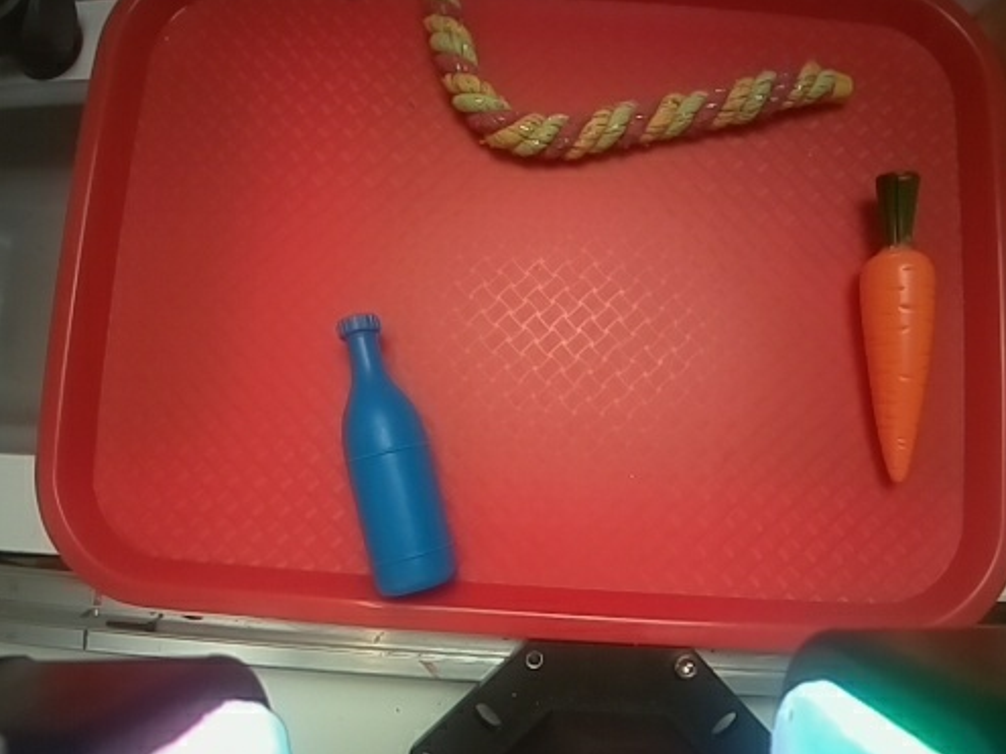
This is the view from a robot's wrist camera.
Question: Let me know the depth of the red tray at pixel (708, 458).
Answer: 29.4 cm

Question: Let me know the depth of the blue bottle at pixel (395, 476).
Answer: 27.0 cm

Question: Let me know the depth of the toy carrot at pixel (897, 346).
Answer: 27.7 cm

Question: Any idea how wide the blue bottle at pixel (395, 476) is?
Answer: 3.3 cm

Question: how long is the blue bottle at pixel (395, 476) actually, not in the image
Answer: 12.1 cm

